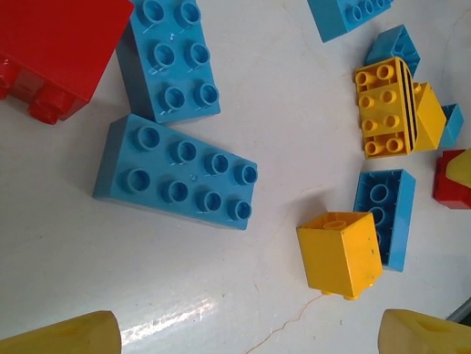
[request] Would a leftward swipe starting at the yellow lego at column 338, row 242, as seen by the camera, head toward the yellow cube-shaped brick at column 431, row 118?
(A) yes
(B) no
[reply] B
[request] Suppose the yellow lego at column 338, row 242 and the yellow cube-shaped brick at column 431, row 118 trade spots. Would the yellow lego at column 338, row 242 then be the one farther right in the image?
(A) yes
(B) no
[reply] A
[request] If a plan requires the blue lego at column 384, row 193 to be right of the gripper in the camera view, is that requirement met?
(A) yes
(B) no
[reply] A
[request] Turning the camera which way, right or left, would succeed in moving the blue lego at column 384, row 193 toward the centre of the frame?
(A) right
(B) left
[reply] A
